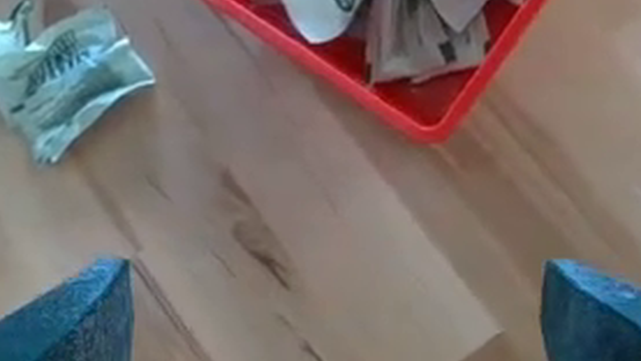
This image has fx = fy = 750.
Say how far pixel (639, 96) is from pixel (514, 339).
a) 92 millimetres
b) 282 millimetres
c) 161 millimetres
a
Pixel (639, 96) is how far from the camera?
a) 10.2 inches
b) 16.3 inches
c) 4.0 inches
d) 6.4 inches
a
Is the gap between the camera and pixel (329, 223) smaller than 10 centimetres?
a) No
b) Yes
a
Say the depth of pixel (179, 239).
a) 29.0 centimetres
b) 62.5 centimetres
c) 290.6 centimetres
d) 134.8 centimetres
a
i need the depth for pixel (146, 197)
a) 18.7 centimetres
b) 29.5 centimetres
b
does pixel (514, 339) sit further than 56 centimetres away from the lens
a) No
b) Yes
a
